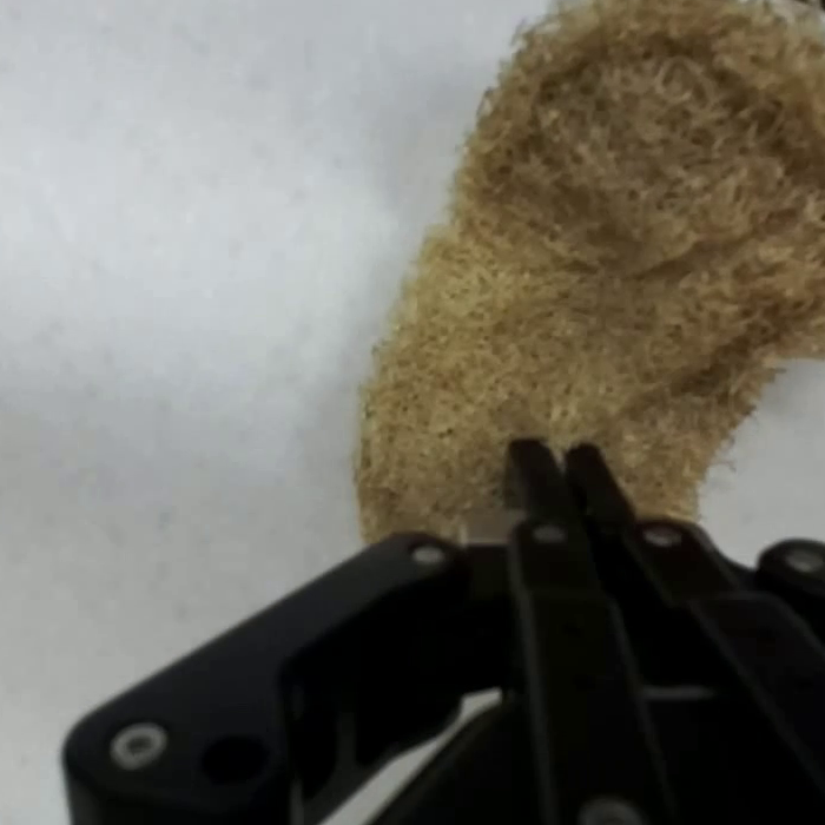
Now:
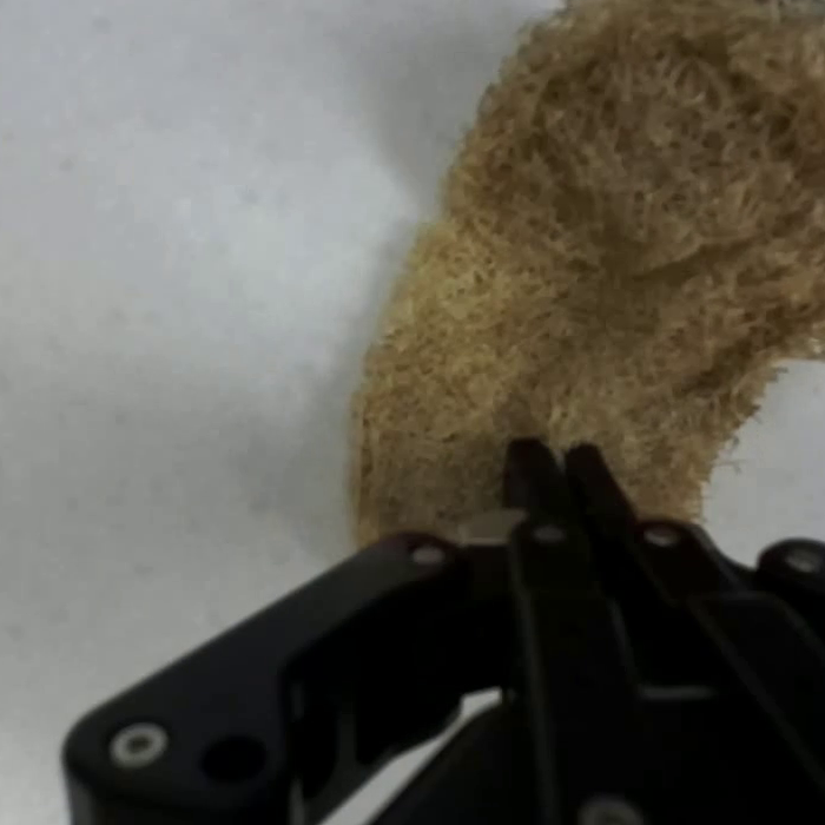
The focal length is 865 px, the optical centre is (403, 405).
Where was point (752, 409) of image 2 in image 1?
moved
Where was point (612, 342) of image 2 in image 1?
moved
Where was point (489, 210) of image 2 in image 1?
moved
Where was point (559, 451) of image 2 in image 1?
moved
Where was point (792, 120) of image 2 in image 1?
moved
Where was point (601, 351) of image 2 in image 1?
moved
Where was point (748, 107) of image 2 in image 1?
moved
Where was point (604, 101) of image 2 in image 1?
moved
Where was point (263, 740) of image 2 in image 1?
on the gripper
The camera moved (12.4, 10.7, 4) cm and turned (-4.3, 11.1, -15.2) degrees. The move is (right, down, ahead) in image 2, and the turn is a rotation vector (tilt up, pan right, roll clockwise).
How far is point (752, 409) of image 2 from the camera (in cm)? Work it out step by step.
Same point in image 1: it moved, so can't triangulate
Depth by eye ~ 17.3 cm
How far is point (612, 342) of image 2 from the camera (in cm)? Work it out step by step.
Same point in image 1: it moved, so can't triangulate
Depth by eye ~ 17.0 cm
